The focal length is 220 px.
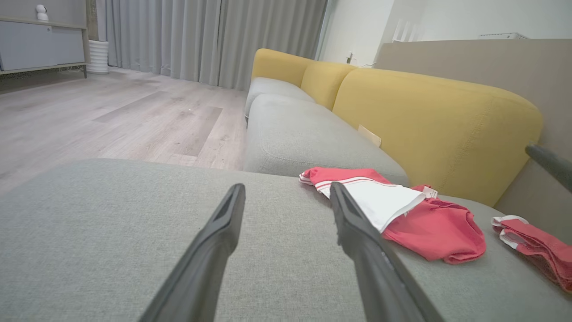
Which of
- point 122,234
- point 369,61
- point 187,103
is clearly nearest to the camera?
point 122,234

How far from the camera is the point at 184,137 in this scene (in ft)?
4.67

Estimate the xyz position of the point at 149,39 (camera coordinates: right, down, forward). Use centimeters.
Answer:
(-192.7, -187.1, 300.1)

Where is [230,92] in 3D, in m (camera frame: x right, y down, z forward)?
(-0.794, -1.119, 3.104)

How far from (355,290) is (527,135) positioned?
82.5 centimetres

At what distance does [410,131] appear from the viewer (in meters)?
0.85

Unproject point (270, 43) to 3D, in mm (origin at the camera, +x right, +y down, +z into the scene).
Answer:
(-233, -1931, 3259)

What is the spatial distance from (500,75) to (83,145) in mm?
1905

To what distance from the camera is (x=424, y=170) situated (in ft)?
2.49

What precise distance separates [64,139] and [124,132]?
285 millimetres

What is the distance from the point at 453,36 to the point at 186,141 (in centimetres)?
184.2

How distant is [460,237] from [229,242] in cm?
41.6

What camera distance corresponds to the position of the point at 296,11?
122.66 inches

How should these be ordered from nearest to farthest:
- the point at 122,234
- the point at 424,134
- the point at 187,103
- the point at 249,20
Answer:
the point at 122,234
the point at 424,134
the point at 187,103
the point at 249,20

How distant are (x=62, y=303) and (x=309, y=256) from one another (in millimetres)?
238

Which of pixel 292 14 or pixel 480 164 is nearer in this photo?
pixel 480 164

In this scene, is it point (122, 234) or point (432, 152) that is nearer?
point (122, 234)

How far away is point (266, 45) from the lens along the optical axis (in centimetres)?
326.2

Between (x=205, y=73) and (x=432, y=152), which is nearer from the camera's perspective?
(x=432, y=152)

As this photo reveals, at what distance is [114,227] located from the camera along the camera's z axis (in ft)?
0.82

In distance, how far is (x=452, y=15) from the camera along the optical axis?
137.0 cm

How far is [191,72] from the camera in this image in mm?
3272

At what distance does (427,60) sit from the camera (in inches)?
47.72
